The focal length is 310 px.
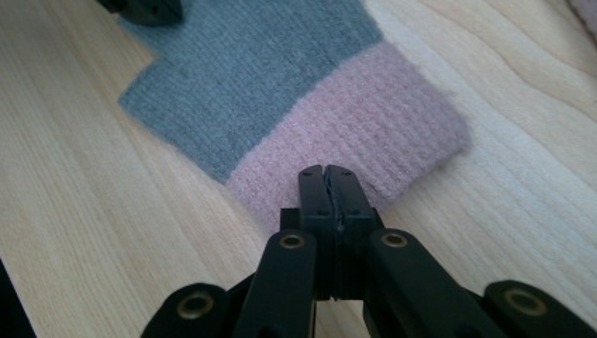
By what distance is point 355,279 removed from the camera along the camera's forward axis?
7.7 cm

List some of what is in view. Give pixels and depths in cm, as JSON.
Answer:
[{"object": "pink cuff", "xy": [359, 119], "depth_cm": 12.2}]

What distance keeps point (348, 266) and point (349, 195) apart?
1.9 centimetres

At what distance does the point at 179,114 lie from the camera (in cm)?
13.6

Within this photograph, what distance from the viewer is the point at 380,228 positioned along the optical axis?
7.3cm

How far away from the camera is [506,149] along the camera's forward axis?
114 mm

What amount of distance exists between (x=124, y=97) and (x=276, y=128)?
0.076m

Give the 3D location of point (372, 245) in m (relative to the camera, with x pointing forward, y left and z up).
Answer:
(0.068, -0.016, -0.017)

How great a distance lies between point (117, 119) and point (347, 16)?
11.4 centimetres

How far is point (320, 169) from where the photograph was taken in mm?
99

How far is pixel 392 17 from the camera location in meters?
0.129

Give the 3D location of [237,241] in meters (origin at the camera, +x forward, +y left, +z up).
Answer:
(0.125, 0.025, -0.030)

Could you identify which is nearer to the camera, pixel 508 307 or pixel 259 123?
pixel 508 307

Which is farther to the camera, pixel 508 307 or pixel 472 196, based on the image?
pixel 472 196

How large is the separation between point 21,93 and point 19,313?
10.8 cm

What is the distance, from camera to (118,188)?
0.455 feet

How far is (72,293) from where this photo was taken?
0.441ft

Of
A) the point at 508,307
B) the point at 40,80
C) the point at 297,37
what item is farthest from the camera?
the point at 40,80
